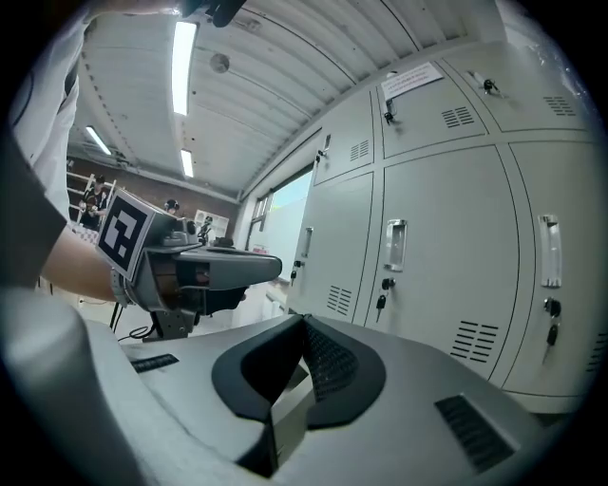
Seen from the camera, point (355, 318) lies at a depth of 28.9 cm.
Between point (370, 276) and point (303, 158), the one closer to the camera is point (370, 276).
The distance from the camera to point (414, 225) is 23.4 cm.
The 3D distance between point (368, 169) and point (355, 318) comes to 38.0 cm.
The estimated depth of point (368, 169) from the camera is 34.8 cm.
Between point (370, 276) and point (368, 243), the distance is 7.5 cm.
Between point (368, 243) and point (237, 164), the one closer to the camera is point (368, 243).
